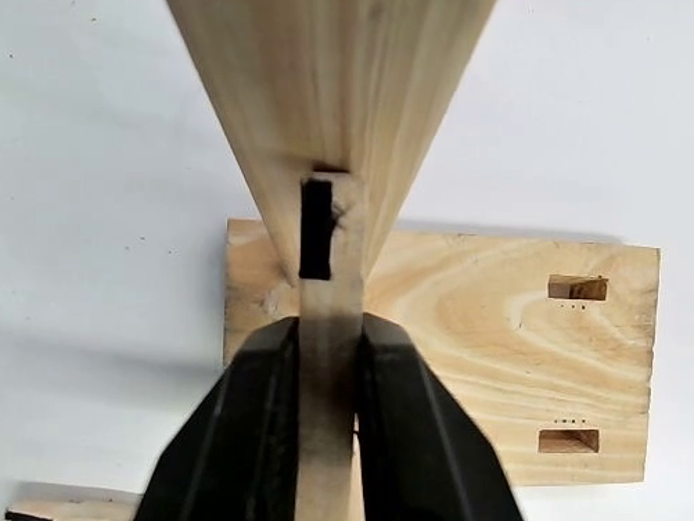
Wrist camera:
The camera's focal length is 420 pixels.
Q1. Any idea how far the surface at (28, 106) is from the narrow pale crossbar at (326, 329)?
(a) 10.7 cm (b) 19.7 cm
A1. b

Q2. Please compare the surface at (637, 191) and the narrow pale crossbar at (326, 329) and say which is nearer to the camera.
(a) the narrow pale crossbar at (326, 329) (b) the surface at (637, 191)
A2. a

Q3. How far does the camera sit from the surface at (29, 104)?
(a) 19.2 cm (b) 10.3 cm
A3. a

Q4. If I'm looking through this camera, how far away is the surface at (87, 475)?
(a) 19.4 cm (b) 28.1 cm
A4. a

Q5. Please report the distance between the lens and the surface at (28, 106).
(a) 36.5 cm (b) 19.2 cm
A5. b

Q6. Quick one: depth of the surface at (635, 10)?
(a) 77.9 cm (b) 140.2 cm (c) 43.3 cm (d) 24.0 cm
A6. d

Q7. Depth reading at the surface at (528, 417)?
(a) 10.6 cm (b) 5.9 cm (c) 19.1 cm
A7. c

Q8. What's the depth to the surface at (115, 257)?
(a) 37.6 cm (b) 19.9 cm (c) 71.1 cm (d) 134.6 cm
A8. b

